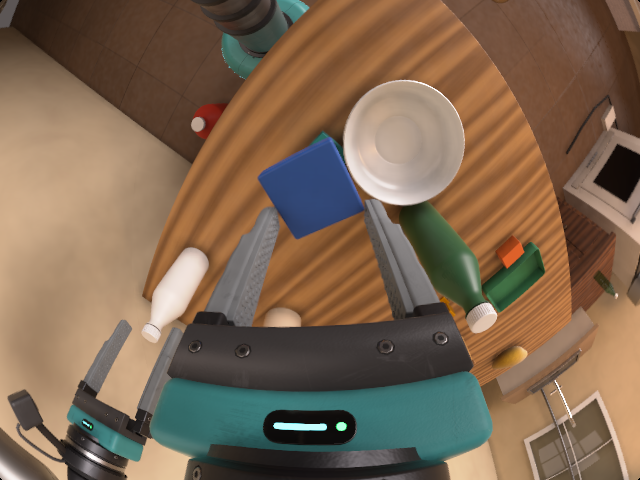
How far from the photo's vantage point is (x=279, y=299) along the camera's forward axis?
0.55m

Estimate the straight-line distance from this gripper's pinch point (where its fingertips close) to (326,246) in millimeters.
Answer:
300

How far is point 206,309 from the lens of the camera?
0.274ft

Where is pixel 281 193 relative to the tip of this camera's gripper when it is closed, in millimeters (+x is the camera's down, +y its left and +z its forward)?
(-12, 26, -13)

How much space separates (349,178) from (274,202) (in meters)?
0.05

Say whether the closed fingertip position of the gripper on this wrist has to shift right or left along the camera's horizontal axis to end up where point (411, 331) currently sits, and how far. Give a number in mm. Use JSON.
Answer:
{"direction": "right", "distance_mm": 24}

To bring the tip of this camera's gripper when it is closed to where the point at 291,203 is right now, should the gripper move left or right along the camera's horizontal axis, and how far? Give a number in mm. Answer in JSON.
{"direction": "left", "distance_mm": 20}

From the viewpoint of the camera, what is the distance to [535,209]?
0.41 m

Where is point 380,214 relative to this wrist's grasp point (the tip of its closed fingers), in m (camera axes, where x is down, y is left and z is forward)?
(0.003, -0.035, -0.028)

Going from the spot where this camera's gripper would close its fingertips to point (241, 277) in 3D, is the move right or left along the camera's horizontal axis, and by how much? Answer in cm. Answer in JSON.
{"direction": "left", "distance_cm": 3.5}

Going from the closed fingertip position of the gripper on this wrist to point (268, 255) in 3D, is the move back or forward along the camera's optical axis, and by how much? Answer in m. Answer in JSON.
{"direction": "back", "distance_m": 0.033}

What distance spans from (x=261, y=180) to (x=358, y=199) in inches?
2.55

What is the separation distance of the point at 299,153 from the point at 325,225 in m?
0.05

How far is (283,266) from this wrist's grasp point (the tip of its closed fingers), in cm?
34.3

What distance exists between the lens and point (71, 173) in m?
0.55

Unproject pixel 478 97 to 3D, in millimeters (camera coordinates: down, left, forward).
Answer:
(-247, -275, 301)

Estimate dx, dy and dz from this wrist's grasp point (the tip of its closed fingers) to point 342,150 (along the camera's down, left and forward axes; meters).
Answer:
(-0.115, -0.033, 0.172)

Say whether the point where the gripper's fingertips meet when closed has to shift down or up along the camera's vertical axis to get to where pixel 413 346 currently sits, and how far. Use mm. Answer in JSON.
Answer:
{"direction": "down", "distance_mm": 45}

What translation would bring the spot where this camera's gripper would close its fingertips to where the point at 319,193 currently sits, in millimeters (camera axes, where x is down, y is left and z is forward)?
(-12, 1, -14)

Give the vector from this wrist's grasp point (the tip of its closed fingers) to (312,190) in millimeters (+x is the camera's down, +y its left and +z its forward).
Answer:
(-13, 6, -15)
